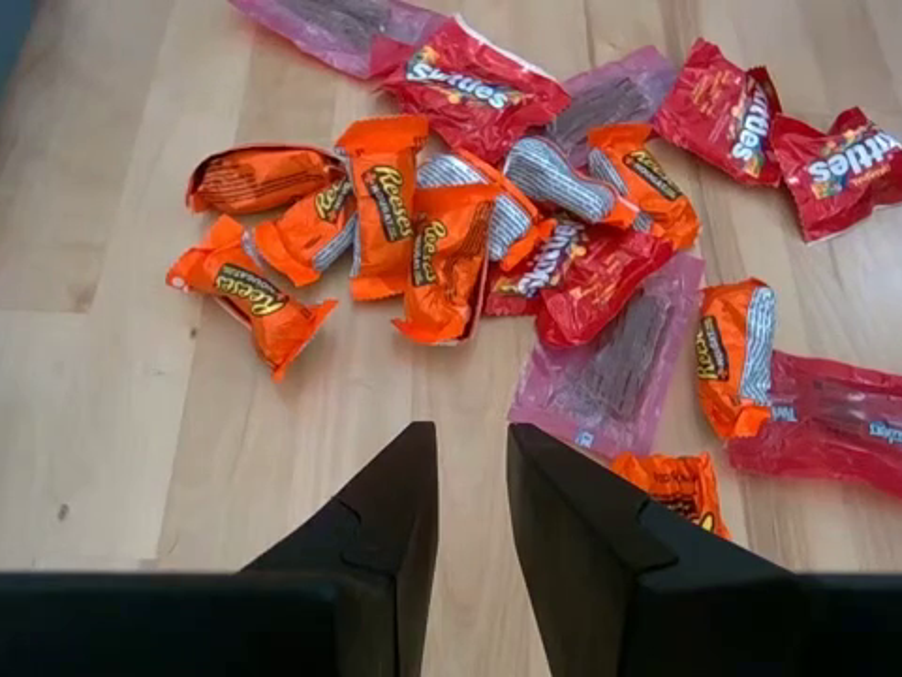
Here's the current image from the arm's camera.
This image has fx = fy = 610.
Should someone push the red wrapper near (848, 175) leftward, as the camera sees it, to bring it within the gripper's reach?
yes
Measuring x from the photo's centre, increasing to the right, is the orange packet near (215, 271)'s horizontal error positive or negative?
negative
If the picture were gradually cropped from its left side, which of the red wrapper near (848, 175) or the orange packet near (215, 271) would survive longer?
the red wrapper
